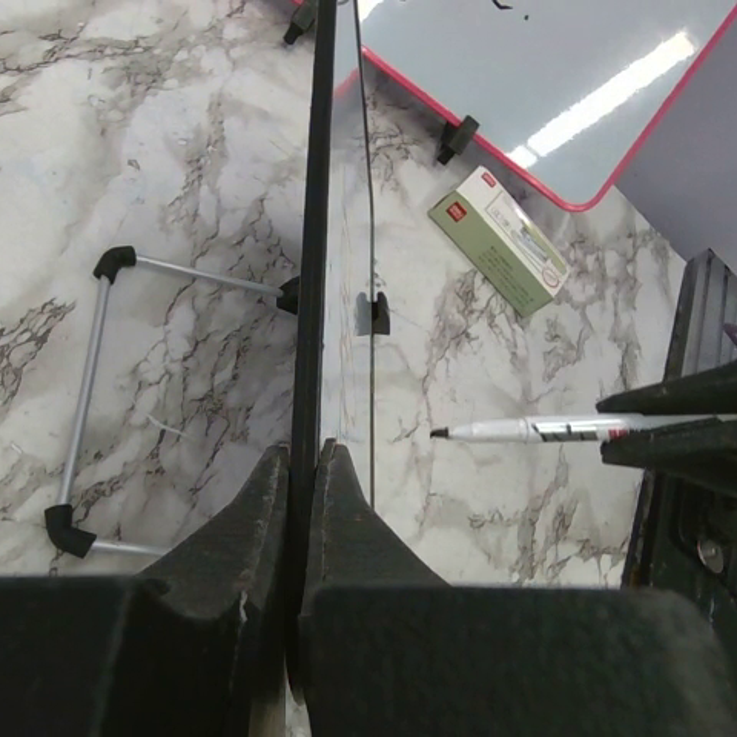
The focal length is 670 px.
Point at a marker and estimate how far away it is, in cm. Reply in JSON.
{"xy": [559, 429], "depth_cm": 24.0}
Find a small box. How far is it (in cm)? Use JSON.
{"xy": [478, 215], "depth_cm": 48.9}
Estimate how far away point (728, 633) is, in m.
0.486
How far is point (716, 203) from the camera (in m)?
0.720
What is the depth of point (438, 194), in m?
0.529
